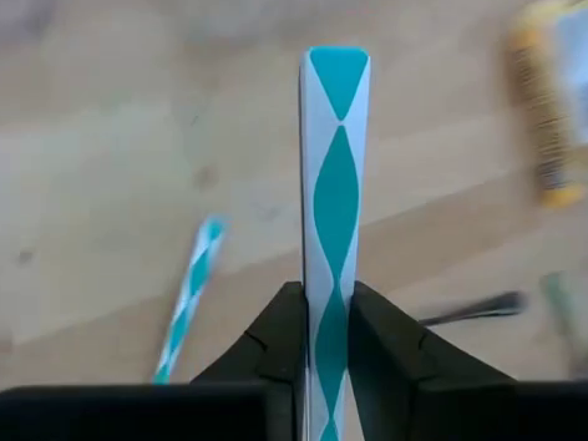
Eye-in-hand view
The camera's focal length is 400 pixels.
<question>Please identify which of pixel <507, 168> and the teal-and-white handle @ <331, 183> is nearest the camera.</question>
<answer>The teal-and-white handle @ <331, 183></answer>
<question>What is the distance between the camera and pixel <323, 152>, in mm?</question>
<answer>80 millimetres</answer>
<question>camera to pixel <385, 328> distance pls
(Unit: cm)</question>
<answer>7.7 centimetres</answer>
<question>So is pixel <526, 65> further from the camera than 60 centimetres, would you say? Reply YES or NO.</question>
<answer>NO</answer>
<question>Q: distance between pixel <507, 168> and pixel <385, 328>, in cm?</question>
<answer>27.3 centimetres</answer>
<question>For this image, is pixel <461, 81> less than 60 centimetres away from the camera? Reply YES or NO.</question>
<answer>YES</answer>
